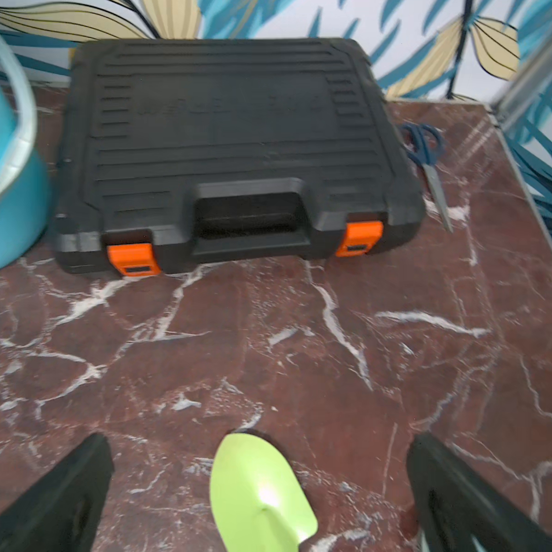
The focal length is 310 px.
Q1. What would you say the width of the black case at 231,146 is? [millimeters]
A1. 351 mm

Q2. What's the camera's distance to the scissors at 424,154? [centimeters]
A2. 43.2 cm

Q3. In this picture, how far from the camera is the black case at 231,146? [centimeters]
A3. 32.0 cm

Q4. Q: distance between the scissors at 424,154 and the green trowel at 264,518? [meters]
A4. 0.448 m

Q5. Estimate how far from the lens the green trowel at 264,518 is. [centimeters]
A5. 25.9 cm

